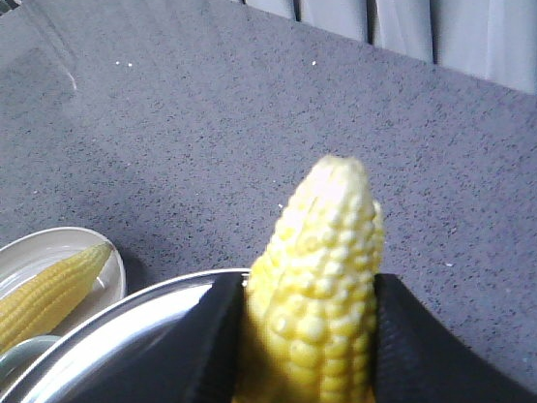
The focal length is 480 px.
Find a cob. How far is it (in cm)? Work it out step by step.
Position in the image: (311, 301)
Edge pixels: (245, 294), (376, 302)
Apparent size = sqrt((376 - 245)^2 + (302 - 294)^2) = 131 px
Real size ≈ 3.0 cm
Depth = focal length * real size / apparent size = 480 * 3.0 / 131 = 11.0 cm
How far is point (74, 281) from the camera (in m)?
0.396
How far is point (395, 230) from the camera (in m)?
0.396
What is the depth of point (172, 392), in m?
0.068
